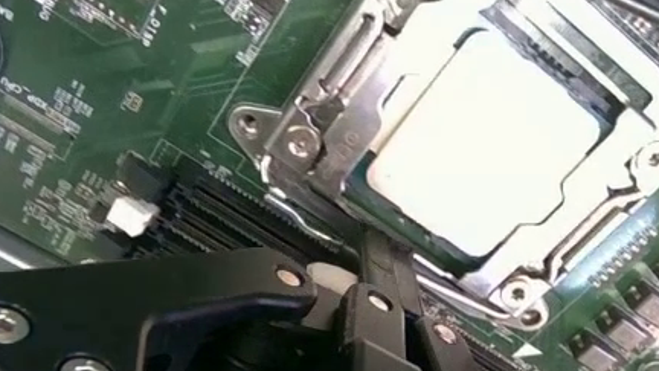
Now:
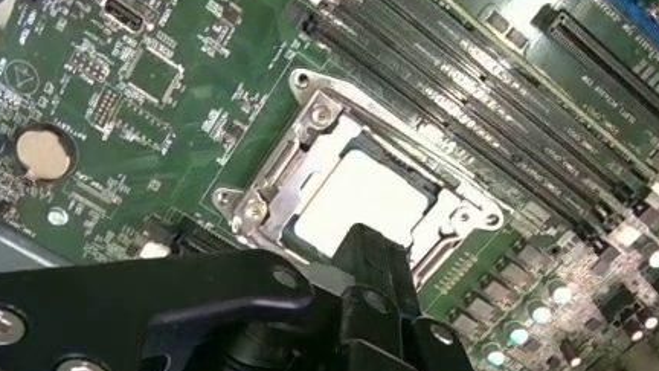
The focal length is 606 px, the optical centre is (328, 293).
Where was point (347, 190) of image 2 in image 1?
[463, 106]
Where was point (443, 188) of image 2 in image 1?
[625, 107]
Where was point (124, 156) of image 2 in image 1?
[79, 49]
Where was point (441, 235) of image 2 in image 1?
[610, 191]
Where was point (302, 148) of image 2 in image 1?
[388, 32]
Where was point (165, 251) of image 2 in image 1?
[149, 211]
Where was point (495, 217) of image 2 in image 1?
out of view
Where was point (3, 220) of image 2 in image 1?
out of view
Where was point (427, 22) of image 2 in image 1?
out of view
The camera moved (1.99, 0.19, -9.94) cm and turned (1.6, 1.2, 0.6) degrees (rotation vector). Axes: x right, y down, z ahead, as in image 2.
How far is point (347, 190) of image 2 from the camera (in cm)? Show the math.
In image 1: (463, 106)
Lens distortion: small
With the camera's turn undone = (463, 106) rotated by (-1.6, -1.2, -0.6) degrees = (447, 124)
Parallax in x = 447 - 347 = 100 px
Pixels from centre = 447 - 328 = 119 px
Depth = (focal length * move right - pixels from centre * move ahead) / parallax = (606 * 1.99 - 119 * (-9.94)) / 100 = (1205.94 - (-1182.86)) / 100 = 2388.8 / 100 = 23.9 cm
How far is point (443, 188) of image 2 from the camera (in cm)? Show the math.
In image 1: (625, 107)
Lens distortion: small
With the camera's turn undone = (625, 107) rotated by (-1.6, -1.2, -0.6) degrees = (605, 124)
Parallax in x = 605 - 443 = 162 px
Pixels from centre = 605 - 328 = 277 px
Depth = (focal length * move right - pixels from centre * move ahead) / parallax = (606 * 1.99 - 277 * (-9.94)) / 162 = (1205.94 - (-2753.38)) / 162 = 3959.32 / 162 = 24.4 cm
